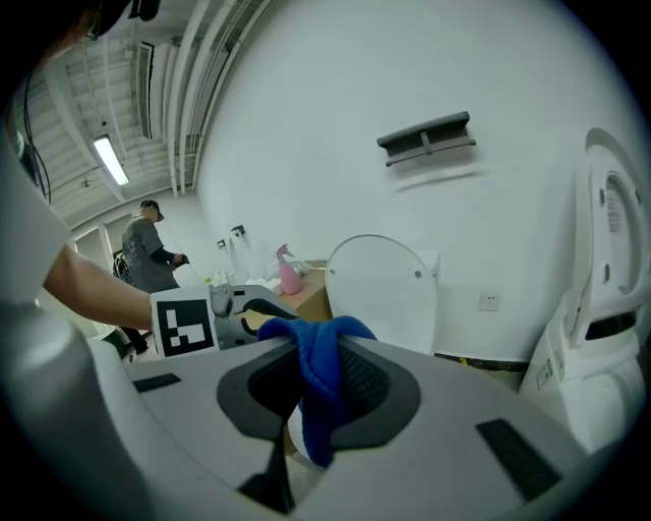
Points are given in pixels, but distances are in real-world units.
| the spot at [204, 142] → the spot at [243, 230] length | 5.4 ft. |
| the spot at [197, 178] distance from lens | 8.0 ft. |
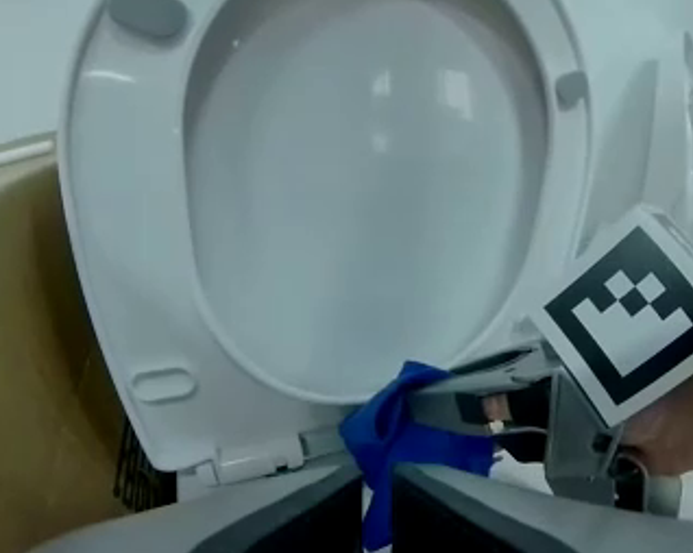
| the cloth at pixel [384, 419] → the spot at [221, 103] length | 0.7 ft. |
| the cloth at pixel [384, 419] distance from lens | 0.7 ft. |
